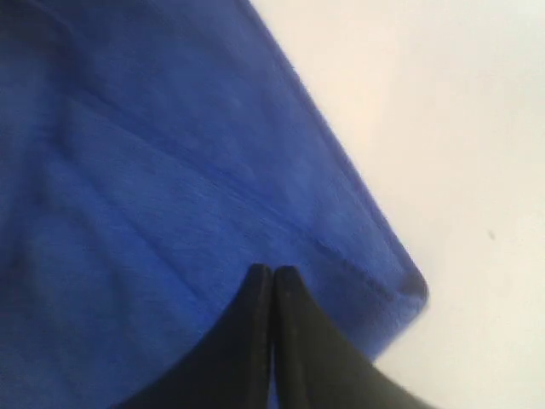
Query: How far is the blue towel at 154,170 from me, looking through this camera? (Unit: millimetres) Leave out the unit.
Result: 187
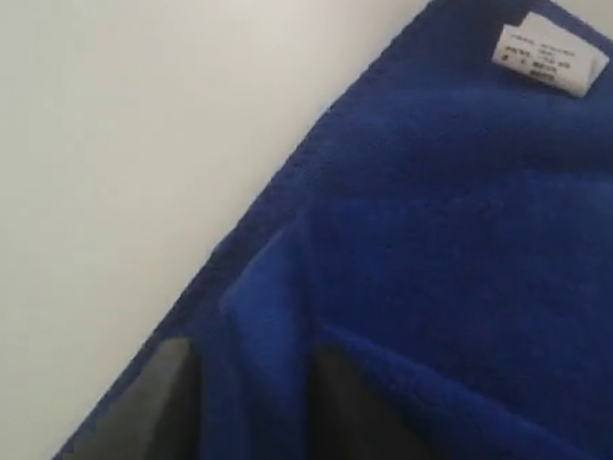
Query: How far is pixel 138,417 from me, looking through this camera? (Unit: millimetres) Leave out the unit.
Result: 89
